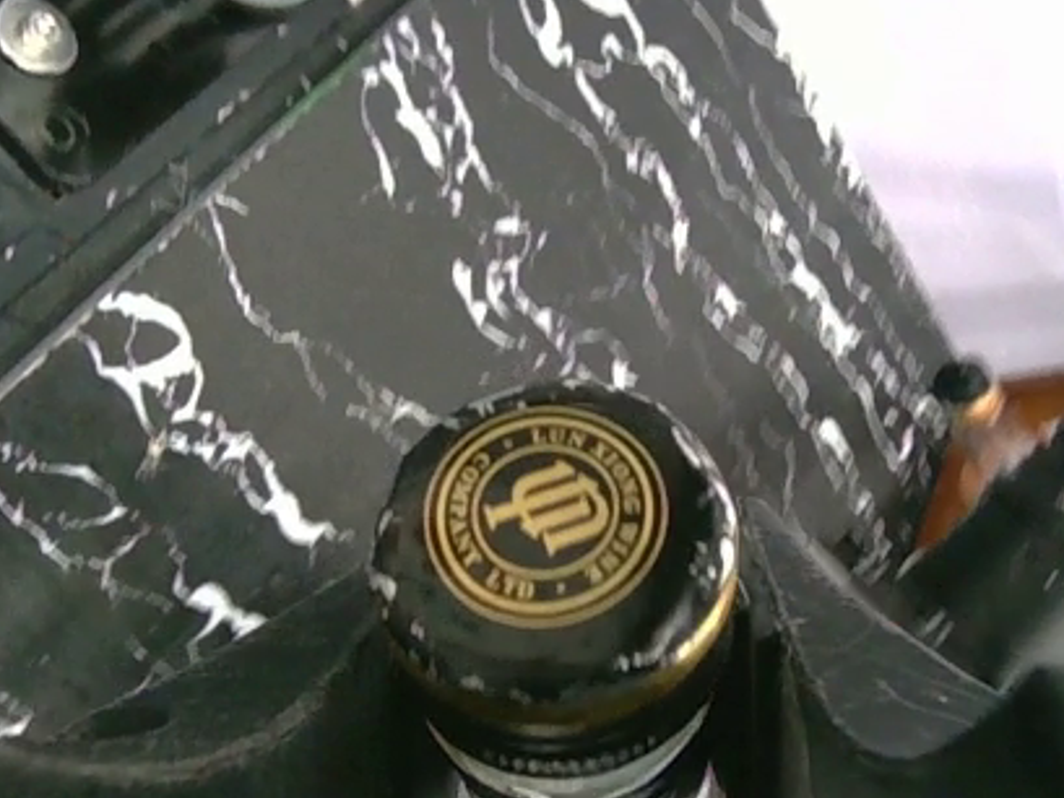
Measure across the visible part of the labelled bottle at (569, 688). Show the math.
Real size: about 2.3 cm
Edge pixels: (420, 688), (714, 688)
Size in pixels = 714 - 420 = 294 px
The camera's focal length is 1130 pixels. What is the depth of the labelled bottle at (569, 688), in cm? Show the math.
Distance = focal length * real size / size in pixels = 1130 * 2.3 / 294 = 8.8 cm
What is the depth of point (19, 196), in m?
0.281
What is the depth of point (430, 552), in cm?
8.6
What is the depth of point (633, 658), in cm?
8.3
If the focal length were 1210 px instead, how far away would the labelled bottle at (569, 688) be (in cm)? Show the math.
Distance = focal length * real size / size in pixels = 1210 * 2.3 / 294 = 9.5 cm
